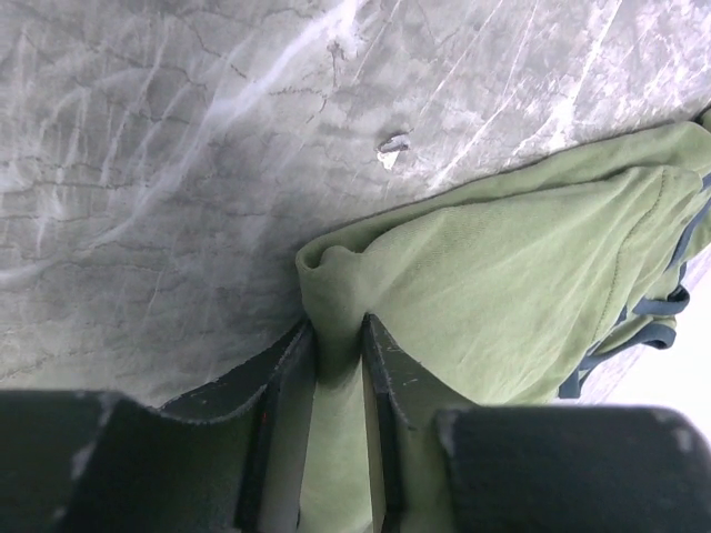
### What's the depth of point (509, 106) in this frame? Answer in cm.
approx. 15.1 centimetres

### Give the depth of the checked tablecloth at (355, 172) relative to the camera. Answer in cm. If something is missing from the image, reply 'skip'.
skip

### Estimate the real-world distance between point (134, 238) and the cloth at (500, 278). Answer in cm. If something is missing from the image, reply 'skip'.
approx. 14.4 centimetres

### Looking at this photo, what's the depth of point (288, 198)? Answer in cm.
approx. 11.8 centimetres

